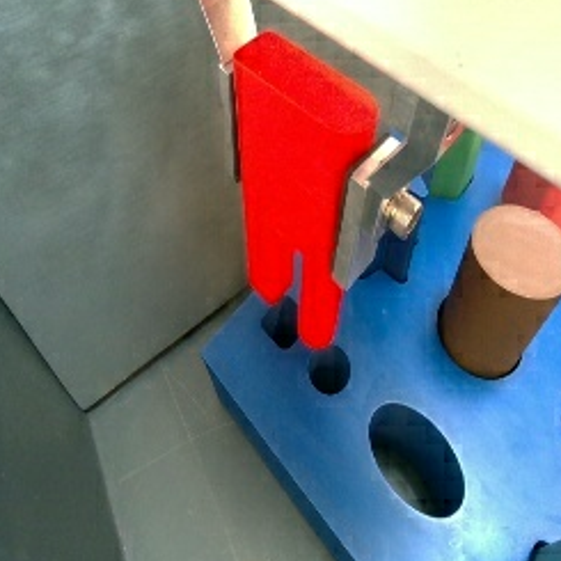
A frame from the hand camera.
camera depth of the spot at (12, 468): 17 cm.
range delta the spot at (136, 200) minus the spot at (246, 83): 12 cm.
the spot at (449, 500) vs the spot at (486, 60) nearer: The spot at (486, 60).
